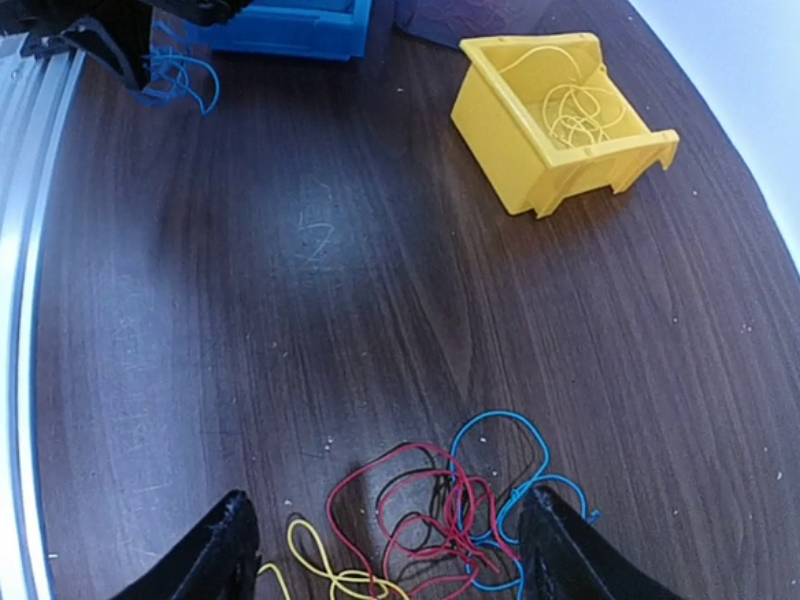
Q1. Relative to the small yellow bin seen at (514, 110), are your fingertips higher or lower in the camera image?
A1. lower

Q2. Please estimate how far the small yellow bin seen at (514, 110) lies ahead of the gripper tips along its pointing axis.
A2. 23 centimeters

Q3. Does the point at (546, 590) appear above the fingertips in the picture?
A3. no

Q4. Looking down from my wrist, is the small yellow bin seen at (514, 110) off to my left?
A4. no

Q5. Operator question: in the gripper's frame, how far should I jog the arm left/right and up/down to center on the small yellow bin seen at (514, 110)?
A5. 8 centimeters to the right and 7 centimeters up

